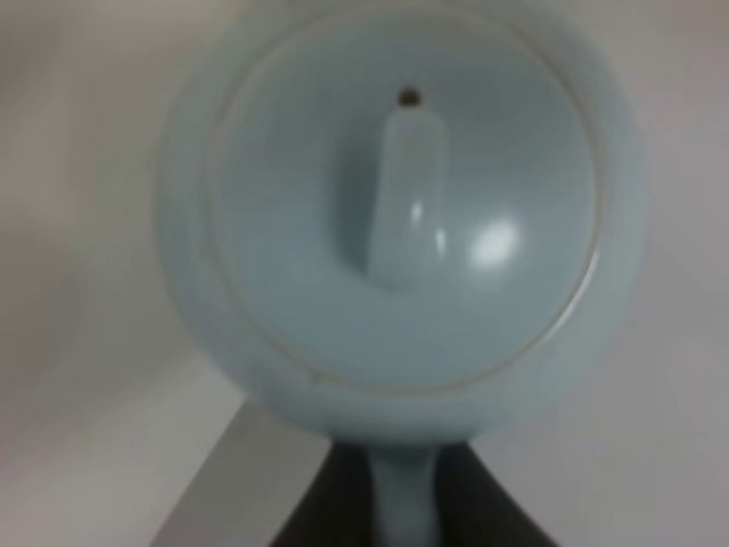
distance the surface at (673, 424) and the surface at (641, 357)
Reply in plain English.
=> The estimated distance from the surface at (641, 357) to the surface at (673, 424) is 2.8 centimetres.
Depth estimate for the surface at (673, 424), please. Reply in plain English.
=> From the lens, the surface at (673, 424) is about 26.4 centimetres away.
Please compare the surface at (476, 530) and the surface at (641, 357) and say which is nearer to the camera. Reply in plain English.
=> Of the surface at (476, 530) and the surface at (641, 357), the one in front from the camera's view is the surface at (476, 530).
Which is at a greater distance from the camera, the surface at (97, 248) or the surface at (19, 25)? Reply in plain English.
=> Of the surface at (97, 248) and the surface at (19, 25), the more distant from the viewpoint is the surface at (97, 248).
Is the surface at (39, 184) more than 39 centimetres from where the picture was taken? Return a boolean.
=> False
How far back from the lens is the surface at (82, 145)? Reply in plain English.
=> In this image, the depth of the surface at (82, 145) is roughly 17.4 centimetres.
